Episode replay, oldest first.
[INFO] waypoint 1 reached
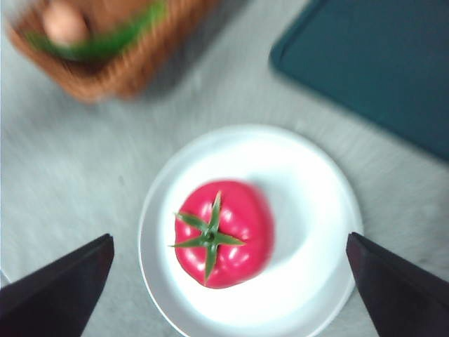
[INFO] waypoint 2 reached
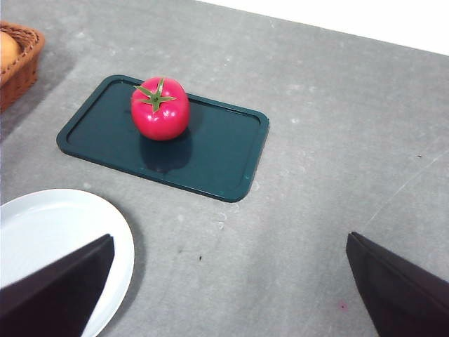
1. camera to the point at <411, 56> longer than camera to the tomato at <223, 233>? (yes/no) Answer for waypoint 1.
yes
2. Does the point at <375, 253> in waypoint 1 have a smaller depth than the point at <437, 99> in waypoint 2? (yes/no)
yes
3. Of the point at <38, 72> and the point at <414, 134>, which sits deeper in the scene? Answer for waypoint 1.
the point at <38, 72>
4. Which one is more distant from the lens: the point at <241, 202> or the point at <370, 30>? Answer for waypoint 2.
the point at <370, 30>
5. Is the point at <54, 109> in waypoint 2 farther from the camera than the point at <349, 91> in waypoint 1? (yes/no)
yes
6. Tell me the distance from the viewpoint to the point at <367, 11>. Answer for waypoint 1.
31.6 centimetres
